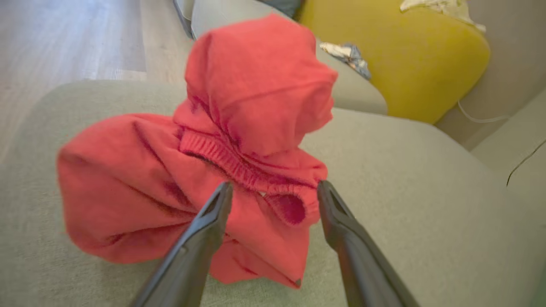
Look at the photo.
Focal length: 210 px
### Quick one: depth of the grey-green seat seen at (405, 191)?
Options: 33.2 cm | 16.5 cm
33.2 cm

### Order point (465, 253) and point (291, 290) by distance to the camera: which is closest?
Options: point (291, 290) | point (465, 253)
point (291, 290)

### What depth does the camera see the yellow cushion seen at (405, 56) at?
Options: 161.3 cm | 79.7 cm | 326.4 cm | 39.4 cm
79.7 cm

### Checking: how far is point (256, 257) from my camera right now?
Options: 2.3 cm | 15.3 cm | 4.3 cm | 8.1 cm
15.3 cm

